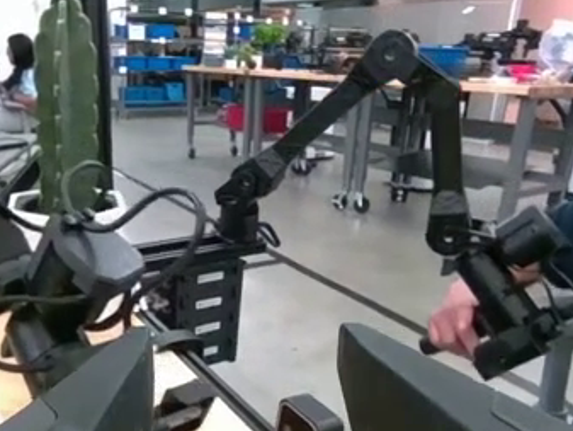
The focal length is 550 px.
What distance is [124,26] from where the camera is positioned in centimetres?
541.5

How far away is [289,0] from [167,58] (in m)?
1.35

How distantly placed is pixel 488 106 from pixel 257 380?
3.18 m

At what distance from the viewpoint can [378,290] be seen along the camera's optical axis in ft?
9.62

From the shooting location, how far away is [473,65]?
392.7 cm

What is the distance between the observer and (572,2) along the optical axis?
4.80 m

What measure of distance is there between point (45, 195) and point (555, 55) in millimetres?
3793

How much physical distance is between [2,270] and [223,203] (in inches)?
18.72

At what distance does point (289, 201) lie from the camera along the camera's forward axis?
178.49 inches

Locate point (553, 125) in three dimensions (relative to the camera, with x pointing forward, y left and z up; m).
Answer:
(4.206, -1.811, 0.615)

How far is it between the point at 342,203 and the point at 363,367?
4322mm

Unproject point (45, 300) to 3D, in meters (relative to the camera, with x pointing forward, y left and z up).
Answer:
(0.378, 0.177, -0.062)

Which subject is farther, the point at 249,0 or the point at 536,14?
the point at 249,0

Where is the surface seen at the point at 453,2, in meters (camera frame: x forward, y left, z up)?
(5.411, -1.466, 1.919)

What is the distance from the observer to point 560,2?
4853 mm

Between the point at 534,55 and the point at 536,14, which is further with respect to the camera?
the point at 536,14

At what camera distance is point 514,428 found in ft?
0.22

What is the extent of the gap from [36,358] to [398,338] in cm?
220.7

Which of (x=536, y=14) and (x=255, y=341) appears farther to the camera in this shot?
(x=536, y=14)

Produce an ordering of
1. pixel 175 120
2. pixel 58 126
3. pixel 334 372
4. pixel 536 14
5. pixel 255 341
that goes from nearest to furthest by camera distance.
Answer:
pixel 58 126 < pixel 334 372 < pixel 255 341 < pixel 536 14 < pixel 175 120

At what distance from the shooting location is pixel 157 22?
18.026ft

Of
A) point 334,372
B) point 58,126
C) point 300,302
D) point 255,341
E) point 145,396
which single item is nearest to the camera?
point 145,396

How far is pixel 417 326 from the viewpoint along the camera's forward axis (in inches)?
101.63
